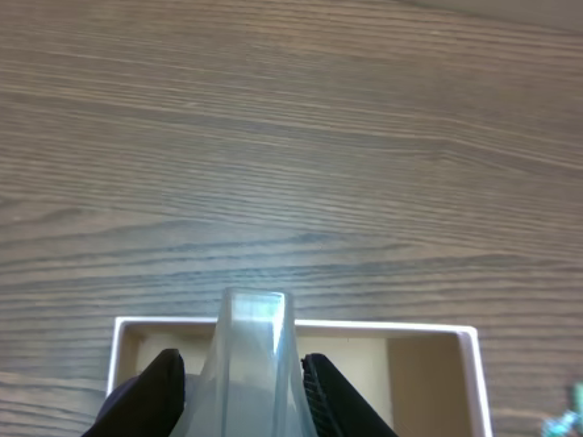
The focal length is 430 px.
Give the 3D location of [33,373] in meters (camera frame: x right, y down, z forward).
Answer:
(-0.170, 0.102, 0.264)

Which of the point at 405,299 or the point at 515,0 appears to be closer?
the point at 405,299

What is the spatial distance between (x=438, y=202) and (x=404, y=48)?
16.1cm

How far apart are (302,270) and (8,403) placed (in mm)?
219

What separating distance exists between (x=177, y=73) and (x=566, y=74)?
15.54 inches

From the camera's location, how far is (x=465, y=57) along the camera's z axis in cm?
44.3

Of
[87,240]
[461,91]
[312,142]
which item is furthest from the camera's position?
[461,91]

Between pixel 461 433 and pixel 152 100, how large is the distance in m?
0.317

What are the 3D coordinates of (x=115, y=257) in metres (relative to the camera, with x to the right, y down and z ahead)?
(-0.129, 0.028, 0.300)

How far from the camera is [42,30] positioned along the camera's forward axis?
1.130 ft

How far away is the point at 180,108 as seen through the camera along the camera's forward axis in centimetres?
35.1

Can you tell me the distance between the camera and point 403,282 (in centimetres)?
34.9

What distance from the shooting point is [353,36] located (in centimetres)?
42.0

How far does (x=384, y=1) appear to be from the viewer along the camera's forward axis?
43.9 centimetres

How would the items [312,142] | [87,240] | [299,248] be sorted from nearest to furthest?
[87,240], [299,248], [312,142]

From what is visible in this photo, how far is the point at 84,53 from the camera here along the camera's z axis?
347 mm

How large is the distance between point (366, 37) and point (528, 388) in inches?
13.16

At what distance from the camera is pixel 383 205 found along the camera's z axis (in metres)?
0.367

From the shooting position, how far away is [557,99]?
45.2cm

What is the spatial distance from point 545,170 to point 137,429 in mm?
447

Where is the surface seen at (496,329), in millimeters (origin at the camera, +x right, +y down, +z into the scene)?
(161, 88, 355)

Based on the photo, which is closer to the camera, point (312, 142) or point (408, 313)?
point (408, 313)
